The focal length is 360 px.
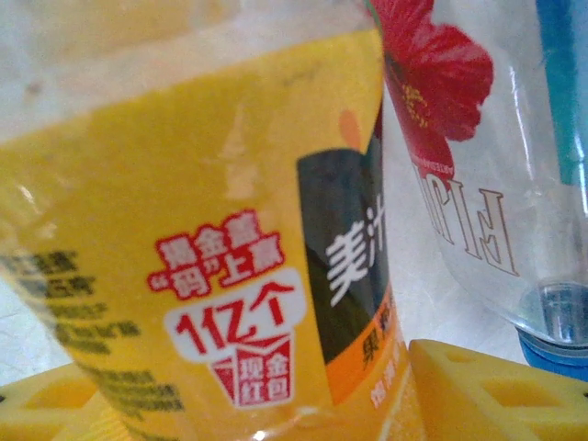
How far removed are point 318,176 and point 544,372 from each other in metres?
0.06

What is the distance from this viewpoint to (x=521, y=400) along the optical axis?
0.226 ft

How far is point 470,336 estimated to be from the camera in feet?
0.49

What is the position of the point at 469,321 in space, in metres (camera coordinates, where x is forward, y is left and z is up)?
(0.146, -0.074, -0.041)

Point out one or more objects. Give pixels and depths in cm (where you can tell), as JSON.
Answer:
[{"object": "red flower label", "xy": [450, 78]}, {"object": "yellow-labelled bottle", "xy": [211, 238], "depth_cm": 4.7}]

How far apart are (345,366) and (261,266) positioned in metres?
0.02

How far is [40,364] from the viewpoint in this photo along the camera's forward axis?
0.311 feet

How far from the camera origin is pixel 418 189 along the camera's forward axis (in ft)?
0.39

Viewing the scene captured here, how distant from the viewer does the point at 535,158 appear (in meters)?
0.12

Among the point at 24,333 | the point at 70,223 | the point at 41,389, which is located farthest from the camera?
the point at 24,333

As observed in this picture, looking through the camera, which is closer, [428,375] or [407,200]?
[428,375]

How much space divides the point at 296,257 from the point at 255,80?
24 mm

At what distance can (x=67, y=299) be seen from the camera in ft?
0.16

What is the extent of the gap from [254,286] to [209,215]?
0.038 ft

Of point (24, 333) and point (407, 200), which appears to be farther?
point (407, 200)

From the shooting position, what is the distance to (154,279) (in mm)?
47

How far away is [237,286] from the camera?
49 mm

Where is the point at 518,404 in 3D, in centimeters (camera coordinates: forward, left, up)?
(6.8, -4.4, -3.5)
